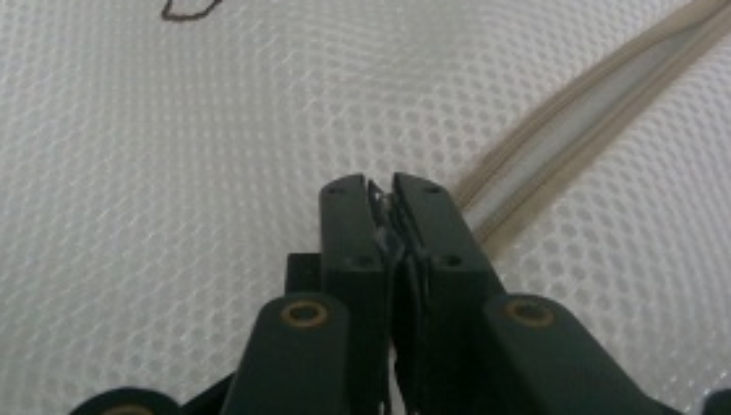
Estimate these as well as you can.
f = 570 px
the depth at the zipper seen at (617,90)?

15.8 cm.

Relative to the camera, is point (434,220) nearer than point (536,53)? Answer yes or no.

Yes.

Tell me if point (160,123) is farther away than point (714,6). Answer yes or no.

No.

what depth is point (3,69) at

14.2 cm.

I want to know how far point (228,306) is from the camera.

10.6 cm.

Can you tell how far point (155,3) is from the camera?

15.4 cm.

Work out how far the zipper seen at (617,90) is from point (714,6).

5.2 cm.

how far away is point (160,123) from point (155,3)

3.8 cm.

